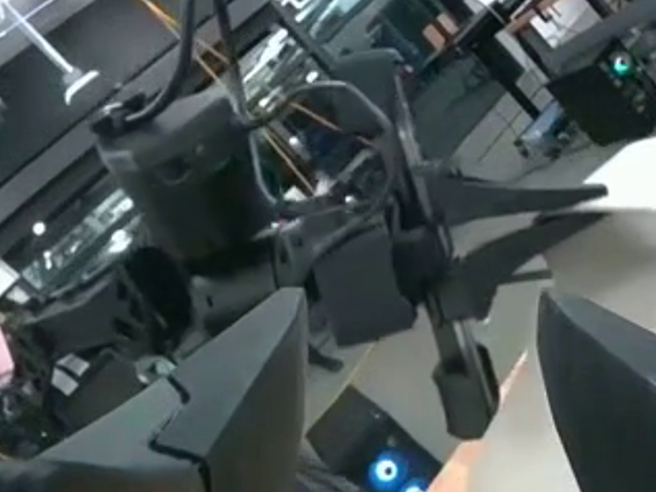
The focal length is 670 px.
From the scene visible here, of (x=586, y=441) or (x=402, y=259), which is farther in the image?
(x=402, y=259)

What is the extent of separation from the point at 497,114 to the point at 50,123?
3.04m

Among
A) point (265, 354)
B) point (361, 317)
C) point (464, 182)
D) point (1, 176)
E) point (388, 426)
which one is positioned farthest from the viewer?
point (1, 176)

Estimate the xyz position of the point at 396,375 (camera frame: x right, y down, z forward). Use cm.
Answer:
(37.7, 69.1, 367.2)

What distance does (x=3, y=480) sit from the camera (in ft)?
0.12

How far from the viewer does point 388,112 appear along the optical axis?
1.003 feet

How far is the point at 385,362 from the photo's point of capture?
3.91 meters

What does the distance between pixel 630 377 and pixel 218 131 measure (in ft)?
0.83

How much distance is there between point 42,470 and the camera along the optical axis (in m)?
0.04

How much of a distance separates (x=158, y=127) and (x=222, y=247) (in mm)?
64

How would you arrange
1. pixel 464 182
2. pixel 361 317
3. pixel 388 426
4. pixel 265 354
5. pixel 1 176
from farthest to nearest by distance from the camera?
pixel 1 176 → pixel 388 426 → pixel 464 182 → pixel 361 317 → pixel 265 354

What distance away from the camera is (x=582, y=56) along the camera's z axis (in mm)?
3447

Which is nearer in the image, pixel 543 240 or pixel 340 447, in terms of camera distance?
pixel 543 240

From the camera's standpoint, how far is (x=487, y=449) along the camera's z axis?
11.82 inches

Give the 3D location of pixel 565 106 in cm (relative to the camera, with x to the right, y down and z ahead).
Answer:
(132.1, -77.3, 359.7)

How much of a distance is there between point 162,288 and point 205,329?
3.1cm

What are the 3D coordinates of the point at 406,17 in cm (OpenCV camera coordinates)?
(56.3, -162.2, 464.6)

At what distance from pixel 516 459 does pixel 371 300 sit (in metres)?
0.09

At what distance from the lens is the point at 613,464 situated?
8.1 centimetres

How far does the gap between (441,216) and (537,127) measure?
423.1 cm

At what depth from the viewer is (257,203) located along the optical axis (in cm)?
32.8

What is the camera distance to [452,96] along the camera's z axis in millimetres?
4807
